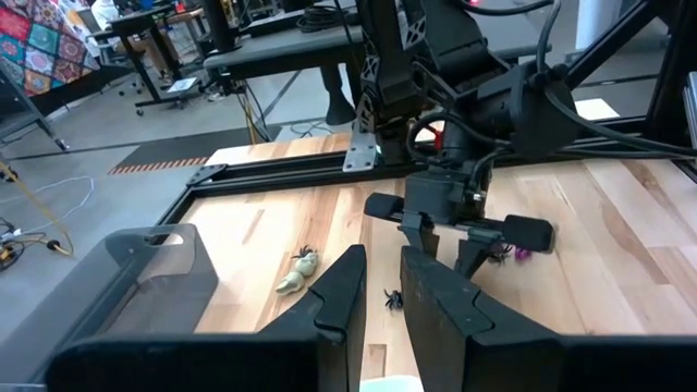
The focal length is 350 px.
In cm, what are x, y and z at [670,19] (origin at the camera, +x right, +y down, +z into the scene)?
(35.1, -19.8, 38.5)

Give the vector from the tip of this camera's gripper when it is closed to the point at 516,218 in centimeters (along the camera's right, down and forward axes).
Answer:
(13.6, -0.2, 20.1)

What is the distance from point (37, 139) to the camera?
4.176 meters

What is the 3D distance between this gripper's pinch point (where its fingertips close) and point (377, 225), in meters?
0.368

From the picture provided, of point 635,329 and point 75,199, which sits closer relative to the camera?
point 635,329

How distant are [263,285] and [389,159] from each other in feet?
0.859

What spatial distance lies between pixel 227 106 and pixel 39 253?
2.133 meters

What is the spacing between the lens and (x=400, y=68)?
1.509ft

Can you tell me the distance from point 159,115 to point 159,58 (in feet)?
2.176

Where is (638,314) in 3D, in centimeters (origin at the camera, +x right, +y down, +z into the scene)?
(25.5, 10.2, 30.9)

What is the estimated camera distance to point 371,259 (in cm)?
42.9

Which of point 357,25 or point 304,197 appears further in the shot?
point 357,25

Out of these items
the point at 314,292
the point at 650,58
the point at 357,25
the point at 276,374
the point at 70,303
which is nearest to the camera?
the point at 276,374

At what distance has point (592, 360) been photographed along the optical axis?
3.5cm

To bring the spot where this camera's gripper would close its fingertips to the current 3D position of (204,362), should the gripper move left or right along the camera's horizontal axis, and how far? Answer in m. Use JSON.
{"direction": "left", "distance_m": 0.025}

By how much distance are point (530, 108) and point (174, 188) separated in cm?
271.2

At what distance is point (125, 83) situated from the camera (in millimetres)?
5239

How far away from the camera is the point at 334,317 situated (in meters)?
0.063

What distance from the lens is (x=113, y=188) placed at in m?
2.790

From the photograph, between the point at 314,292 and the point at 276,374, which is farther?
the point at 314,292

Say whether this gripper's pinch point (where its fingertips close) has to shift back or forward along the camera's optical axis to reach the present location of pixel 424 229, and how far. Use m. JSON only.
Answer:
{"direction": "forward", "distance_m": 0.248}

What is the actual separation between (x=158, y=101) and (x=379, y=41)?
431.0 centimetres

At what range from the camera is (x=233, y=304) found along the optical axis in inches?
16.47

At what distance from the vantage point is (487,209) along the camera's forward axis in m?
0.454

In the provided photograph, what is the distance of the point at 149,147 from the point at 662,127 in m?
3.710

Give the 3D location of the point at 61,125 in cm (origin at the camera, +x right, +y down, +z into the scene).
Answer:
(-377.7, -95.8, 454.3)

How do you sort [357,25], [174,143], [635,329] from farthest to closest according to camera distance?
[174,143] > [357,25] > [635,329]
